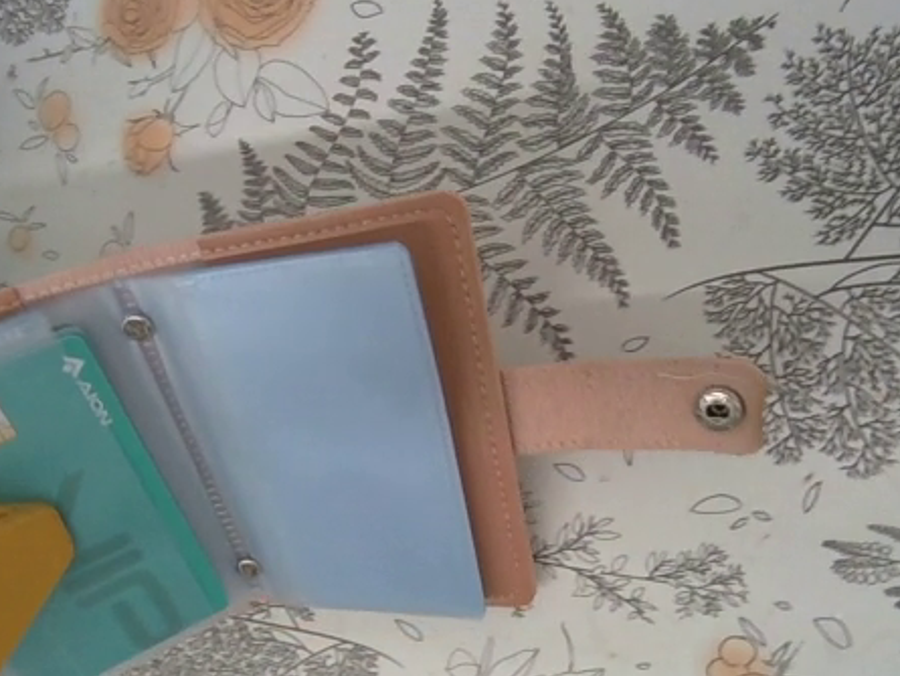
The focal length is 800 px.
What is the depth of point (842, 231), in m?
0.18
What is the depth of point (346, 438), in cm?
18.1
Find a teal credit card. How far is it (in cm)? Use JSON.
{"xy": [79, 511], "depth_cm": 18.7}
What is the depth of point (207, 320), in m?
0.17
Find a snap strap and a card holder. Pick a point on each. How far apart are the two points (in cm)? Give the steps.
Snap strap: pixel (636, 409), depth ≈ 17.4 cm
Card holder: pixel (474, 389), depth ≈ 17.4 cm
Gap across the image ≈ 3.6 cm
Depth gap = 17.4 − 17.4 = 0.0 cm
Distance = √(gap across the image² + depth gap²) = √(3.6² + 0.0²) = 3.6 cm
